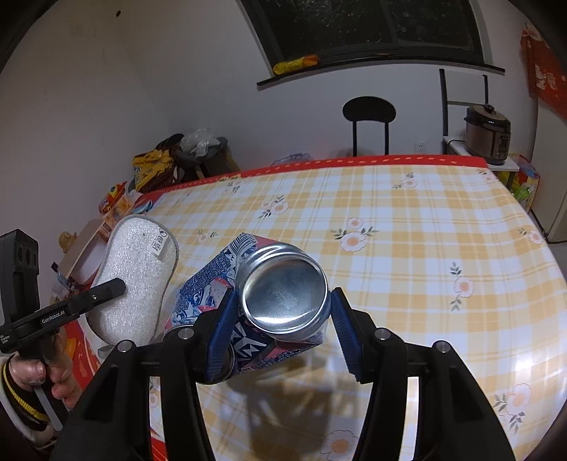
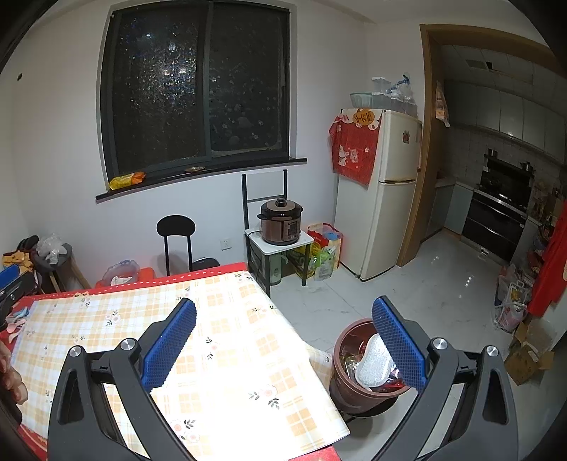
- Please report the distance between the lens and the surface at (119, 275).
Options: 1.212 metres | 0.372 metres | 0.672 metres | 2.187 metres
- 1.212 metres
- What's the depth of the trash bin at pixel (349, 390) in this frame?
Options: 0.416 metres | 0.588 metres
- 0.416 metres
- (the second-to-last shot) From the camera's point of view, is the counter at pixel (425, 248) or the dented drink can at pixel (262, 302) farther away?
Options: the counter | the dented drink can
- the counter
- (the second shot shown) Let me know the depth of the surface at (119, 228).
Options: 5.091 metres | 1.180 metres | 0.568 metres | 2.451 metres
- 1.180 metres
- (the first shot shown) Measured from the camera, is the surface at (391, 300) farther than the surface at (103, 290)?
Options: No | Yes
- Yes
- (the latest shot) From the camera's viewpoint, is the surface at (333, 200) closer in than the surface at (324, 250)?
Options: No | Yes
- No
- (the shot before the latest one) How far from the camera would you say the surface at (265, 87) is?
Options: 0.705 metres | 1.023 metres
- 1.023 metres
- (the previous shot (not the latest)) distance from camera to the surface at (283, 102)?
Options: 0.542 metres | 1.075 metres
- 1.075 metres
